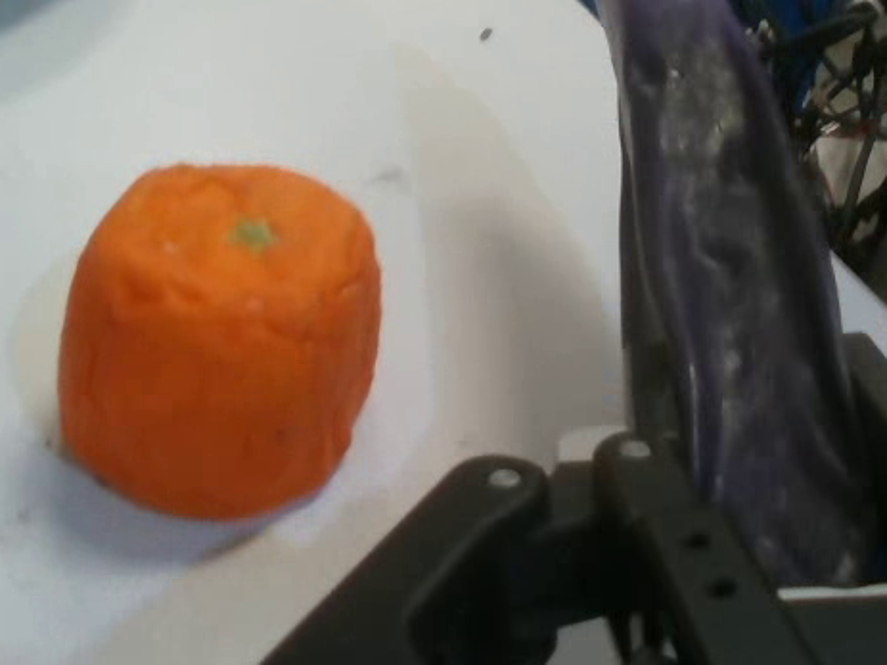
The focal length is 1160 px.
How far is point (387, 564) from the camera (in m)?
0.123
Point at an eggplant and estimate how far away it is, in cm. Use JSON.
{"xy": [723, 269], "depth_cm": 17.0}
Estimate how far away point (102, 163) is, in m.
0.294
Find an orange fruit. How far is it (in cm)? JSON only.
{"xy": [225, 334], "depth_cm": 20.0}
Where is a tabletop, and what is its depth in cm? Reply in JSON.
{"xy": [313, 0], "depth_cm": 37.5}
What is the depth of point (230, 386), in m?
0.203
